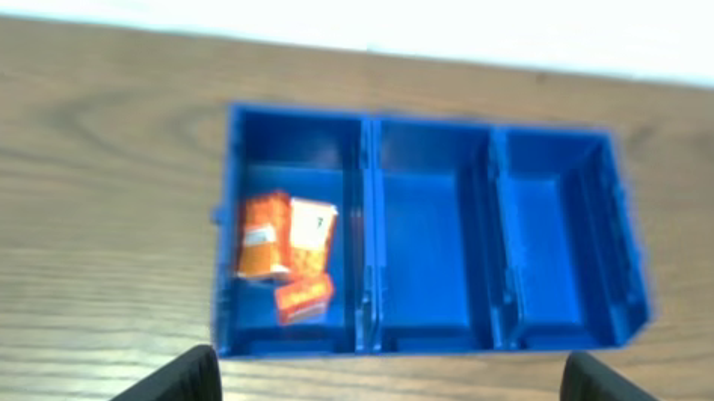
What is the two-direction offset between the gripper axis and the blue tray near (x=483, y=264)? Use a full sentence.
To center the blue tray near (x=483, y=264) on the tool axis, the gripper moves 2.5in to the right and 5.5in down.

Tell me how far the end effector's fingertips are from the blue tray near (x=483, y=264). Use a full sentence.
The blue tray near (x=483, y=264) is located 11.5in from the end effector's fingertips.

